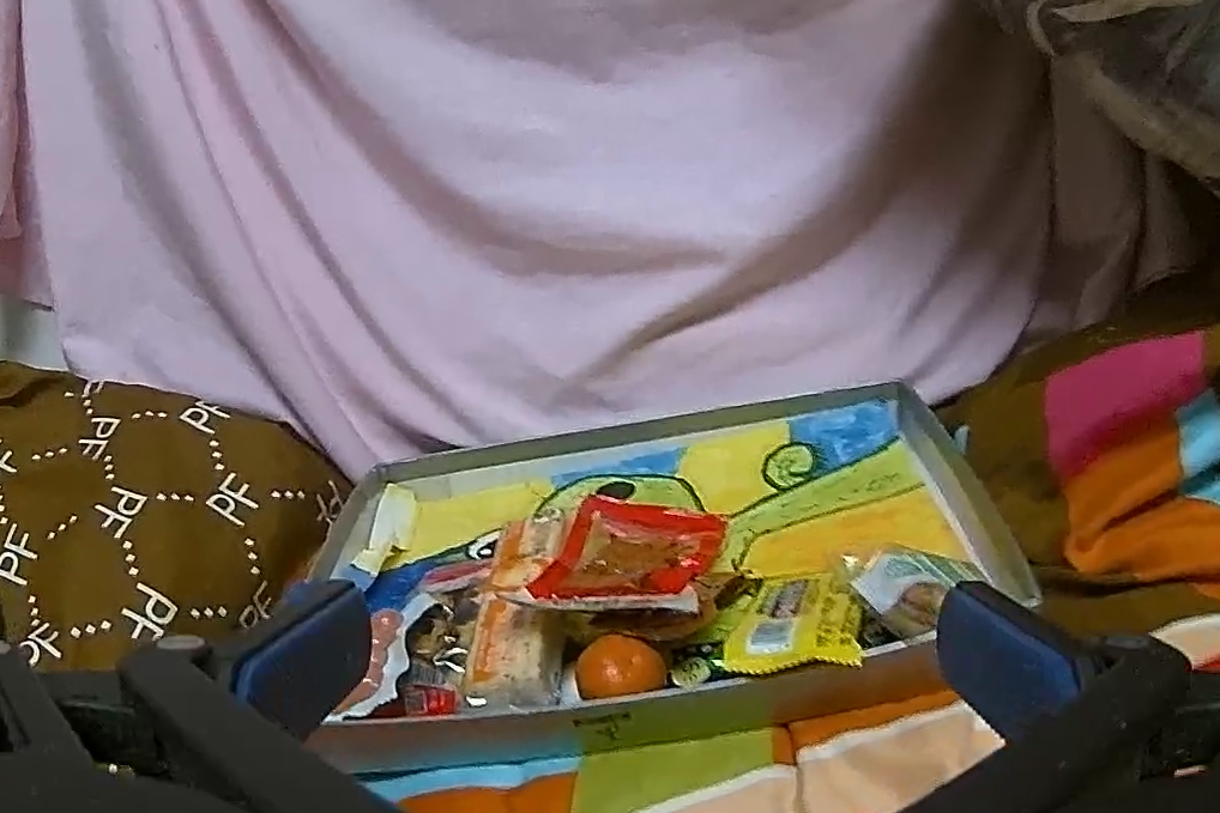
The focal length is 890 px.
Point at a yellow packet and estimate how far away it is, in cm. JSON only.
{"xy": [803, 620], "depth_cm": 34.0}
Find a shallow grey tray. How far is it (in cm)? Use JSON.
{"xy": [897, 669], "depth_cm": 32.9}
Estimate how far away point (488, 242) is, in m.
0.580
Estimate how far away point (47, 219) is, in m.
0.562
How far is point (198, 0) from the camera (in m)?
0.566
